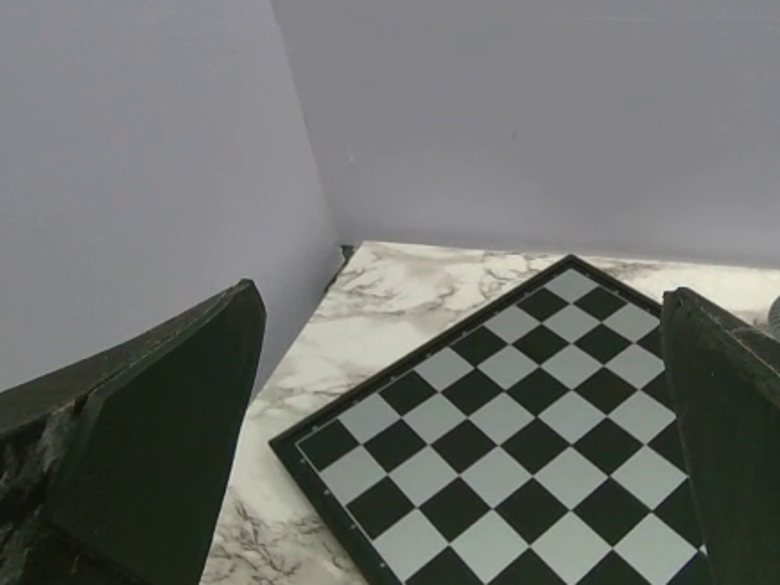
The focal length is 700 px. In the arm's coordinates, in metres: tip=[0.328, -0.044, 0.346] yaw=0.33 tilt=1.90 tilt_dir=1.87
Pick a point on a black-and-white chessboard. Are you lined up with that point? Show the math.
Black-and-white chessboard: at (497, 478)
Spot straight below the gripper: below the picture
Gap right in the picture ~ -0.012 m
Gap up in the picture ~ 0.196 m
Picture right, in the arm's axes = (cos(yaw), sin(yaw)) = (cos(0.33), sin(0.33)) = (0.946, 0.324)
Picture up, in the arm's axes = (-sin(yaw), cos(yaw)) = (-0.324, 0.946)
Move = gap right * picture right + gap up * picture up = -0.012 * (0.946, 0.324) + 0.196 * (-0.324, 0.946) = (-0.075, 0.182) m
New position = tip + move = (0.328, -0.044) + (-0.075, 0.182) = (0.253, 0.138) m
Distance to move = sqrt((-0.075)**2 + 0.182**2) = 0.197 m
Lined up (within 0.02 m)? 0.197 >= 0.02, so no
